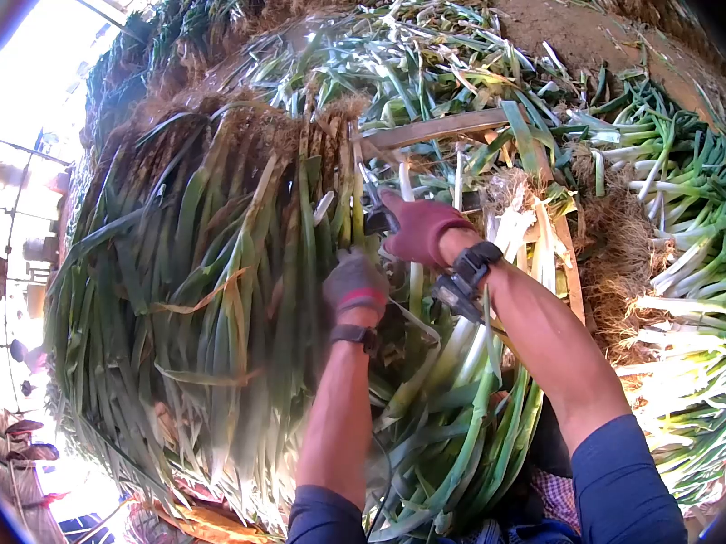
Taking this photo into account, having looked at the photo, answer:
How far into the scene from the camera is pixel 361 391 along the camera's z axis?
31.5 cm

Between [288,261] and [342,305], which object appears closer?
[342,305]

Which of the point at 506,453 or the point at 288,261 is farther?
the point at 288,261

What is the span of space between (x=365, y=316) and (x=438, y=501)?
0.869 feet

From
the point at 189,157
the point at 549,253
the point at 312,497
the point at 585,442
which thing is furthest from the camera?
the point at 189,157

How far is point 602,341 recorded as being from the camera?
1.676ft

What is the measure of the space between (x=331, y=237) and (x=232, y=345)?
0.794 ft

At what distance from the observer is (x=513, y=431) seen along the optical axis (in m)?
0.280

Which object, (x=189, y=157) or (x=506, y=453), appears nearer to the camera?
(x=506, y=453)

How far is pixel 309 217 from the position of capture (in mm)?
450

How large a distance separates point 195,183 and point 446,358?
507 mm

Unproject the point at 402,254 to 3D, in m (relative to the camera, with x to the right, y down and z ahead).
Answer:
(0.048, -0.022, 0.337)

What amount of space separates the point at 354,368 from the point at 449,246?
0.576 feet

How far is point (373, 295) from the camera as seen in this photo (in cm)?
38.0

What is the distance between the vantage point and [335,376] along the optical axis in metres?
0.308

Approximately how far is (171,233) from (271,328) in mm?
245

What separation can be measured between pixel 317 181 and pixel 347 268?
0.201 meters

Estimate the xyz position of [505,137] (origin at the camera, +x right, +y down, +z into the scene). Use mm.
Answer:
(300, -286, 480)

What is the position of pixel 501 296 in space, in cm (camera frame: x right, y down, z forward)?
(13.4, 2.4, 24.6)

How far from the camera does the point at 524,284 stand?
0.235m

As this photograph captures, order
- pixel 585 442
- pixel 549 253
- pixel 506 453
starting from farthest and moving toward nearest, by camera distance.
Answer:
1. pixel 549 253
2. pixel 506 453
3. pixel 585 442

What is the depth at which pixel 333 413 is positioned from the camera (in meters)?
0.274

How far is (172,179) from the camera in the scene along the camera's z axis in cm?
42.9
